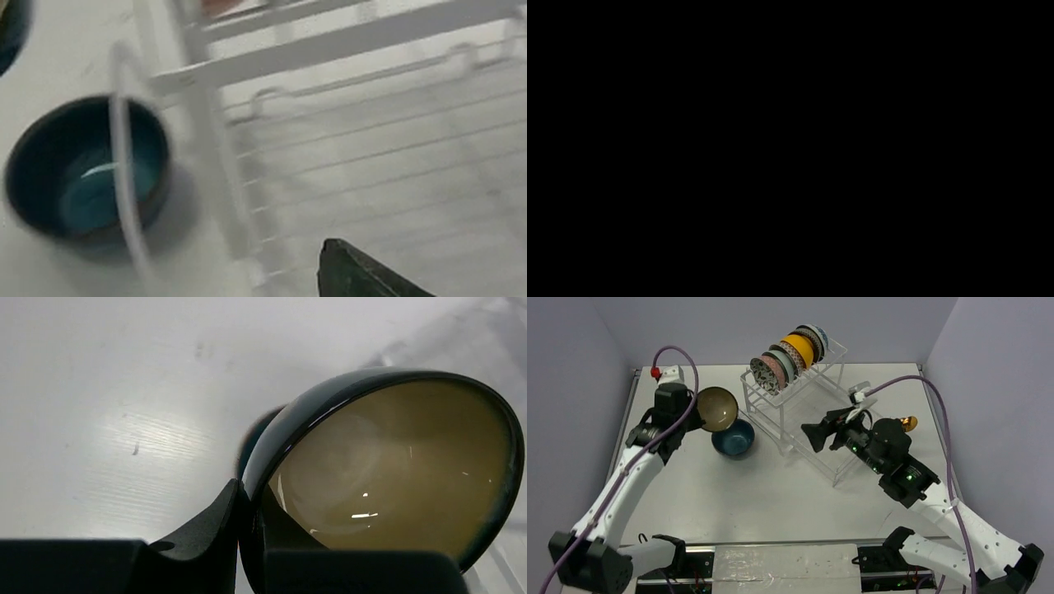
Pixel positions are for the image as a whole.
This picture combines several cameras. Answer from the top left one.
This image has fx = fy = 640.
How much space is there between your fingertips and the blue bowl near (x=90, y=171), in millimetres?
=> about 429 mm
